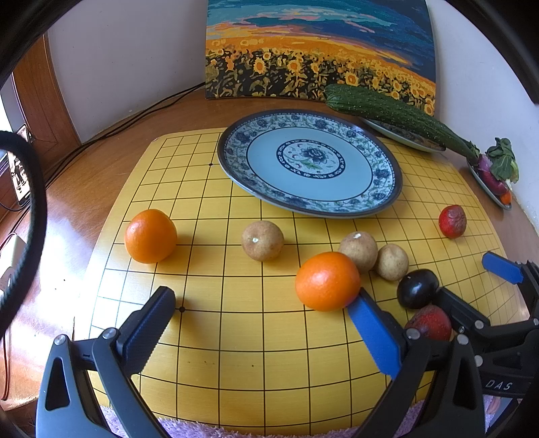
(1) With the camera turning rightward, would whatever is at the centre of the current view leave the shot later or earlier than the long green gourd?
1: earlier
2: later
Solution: 1
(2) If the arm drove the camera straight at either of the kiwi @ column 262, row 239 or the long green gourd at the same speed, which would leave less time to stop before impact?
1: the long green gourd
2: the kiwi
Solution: 2
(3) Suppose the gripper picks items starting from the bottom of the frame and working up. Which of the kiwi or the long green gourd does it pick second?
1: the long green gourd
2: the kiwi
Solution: 1
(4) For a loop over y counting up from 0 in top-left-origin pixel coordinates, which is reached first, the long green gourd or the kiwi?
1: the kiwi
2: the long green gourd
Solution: 2
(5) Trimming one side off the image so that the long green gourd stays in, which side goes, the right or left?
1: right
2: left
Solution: 2
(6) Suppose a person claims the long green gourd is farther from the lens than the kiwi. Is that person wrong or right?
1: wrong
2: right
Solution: 2
